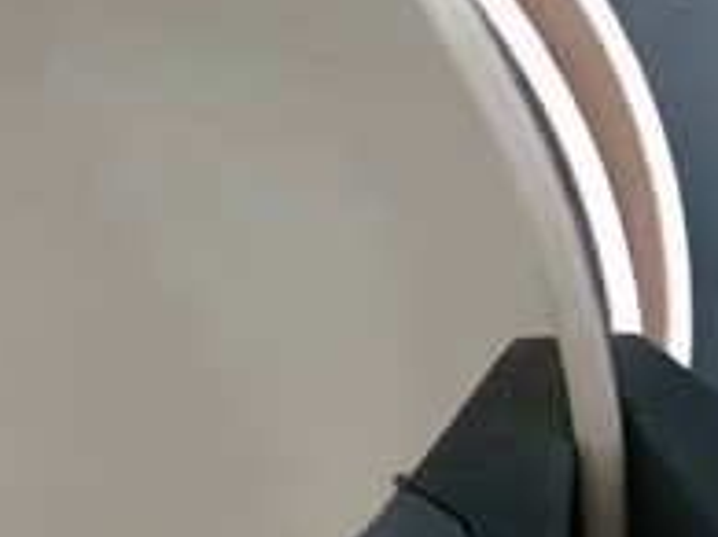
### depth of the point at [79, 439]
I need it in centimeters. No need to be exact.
14

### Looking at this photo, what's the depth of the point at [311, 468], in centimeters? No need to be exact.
13

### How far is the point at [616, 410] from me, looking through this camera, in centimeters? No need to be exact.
9

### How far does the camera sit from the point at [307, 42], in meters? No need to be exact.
0.11

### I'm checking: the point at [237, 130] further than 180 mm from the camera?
No.

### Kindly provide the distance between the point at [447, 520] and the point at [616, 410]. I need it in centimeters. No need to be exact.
2

